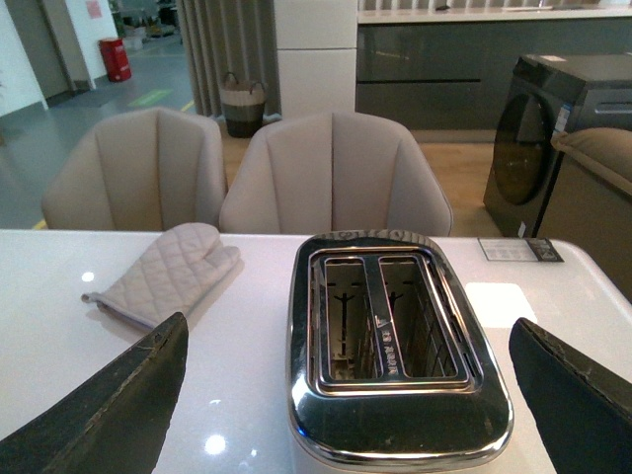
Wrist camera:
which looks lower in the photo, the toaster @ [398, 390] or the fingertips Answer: the toaster @ [398, 390]
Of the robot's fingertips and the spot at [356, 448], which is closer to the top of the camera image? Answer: the robot's fingertips
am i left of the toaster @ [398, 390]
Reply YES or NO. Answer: YES
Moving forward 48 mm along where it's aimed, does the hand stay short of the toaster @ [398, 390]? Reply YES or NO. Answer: YES
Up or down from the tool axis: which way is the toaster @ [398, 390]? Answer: down
